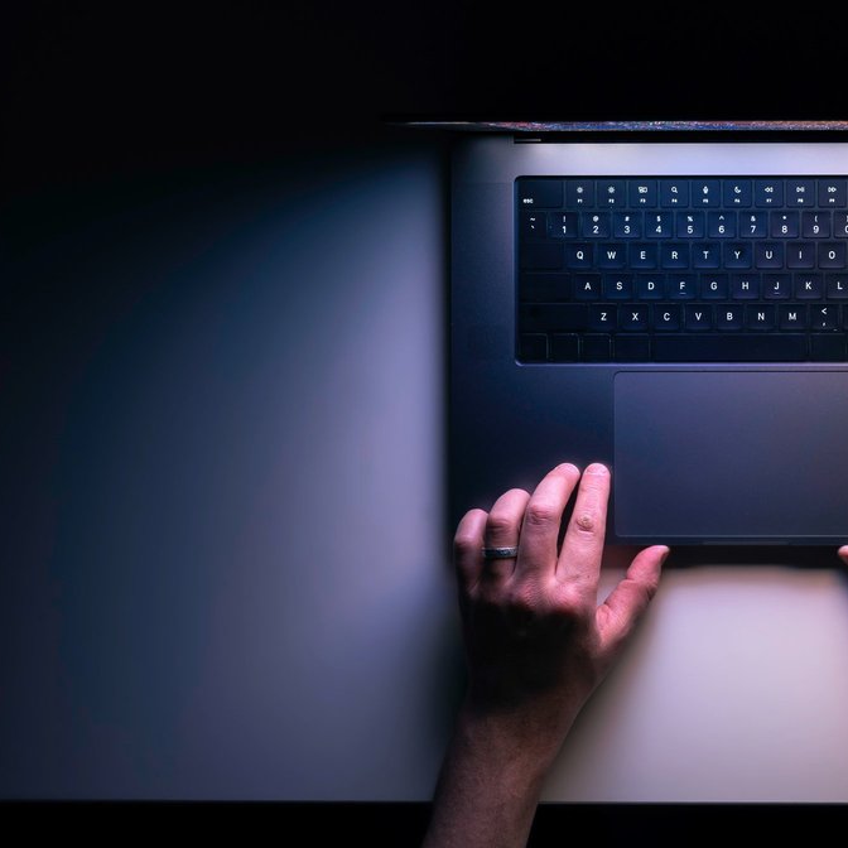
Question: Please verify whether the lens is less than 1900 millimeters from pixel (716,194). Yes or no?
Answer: Yes

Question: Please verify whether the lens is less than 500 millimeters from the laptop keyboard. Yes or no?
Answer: No

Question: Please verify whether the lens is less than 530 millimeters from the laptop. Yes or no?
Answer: No

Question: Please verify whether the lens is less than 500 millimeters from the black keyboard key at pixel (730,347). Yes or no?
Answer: No

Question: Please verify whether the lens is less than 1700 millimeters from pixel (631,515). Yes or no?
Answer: Yes

